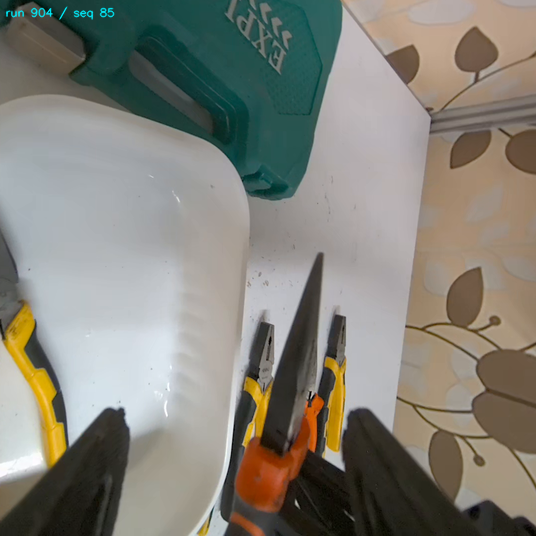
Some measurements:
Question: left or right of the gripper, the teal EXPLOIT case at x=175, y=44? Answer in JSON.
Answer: {"estimate": "left"}

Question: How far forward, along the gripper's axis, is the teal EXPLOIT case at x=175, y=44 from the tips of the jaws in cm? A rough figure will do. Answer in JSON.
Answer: {"estimate_cm": 17}

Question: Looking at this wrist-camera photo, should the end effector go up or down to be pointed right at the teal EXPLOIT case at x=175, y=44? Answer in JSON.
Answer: {"estimate": "up"}

